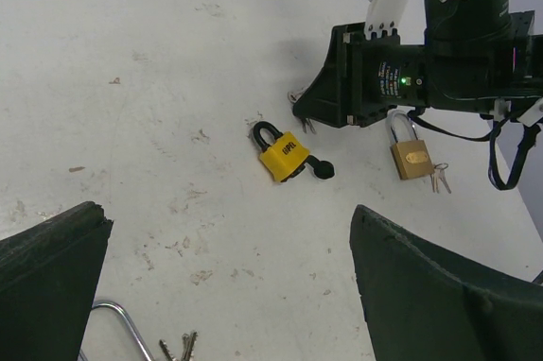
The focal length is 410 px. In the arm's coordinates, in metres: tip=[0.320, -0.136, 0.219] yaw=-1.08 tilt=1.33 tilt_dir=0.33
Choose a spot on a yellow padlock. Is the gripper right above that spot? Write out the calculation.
Yellow padlock: pixel (284, 157)
Spot straight below the gripper: (90, 274)
Error right in the image ≈ 0.167 m
Error up in the image ≈ 0.126 m
Image right, in the arm's axes = (cos(yaw), sin(yaw)) = (cos(-1.08), sin(-1.08)) = (0.471, -0.882)
Image up, in the arm's axes = (-sin(yaw), cos(yaw)) = (0.882, 0.471)
Move = error right × image right + error up × image up = 0.167 × (0.471, -0.882) + 0.126 × (0.882, 0.471) = (0.190, -0.088) m
Goal = tip + move = (0.320, -0.136) + (0.190, -0.088) = (0.510, -0.224) m
Length of the move = √(0.190² + (-0.088)²) = 0.209 m
Lined up (within 0.02 m)? 0.209 ≥ 0.02, so no
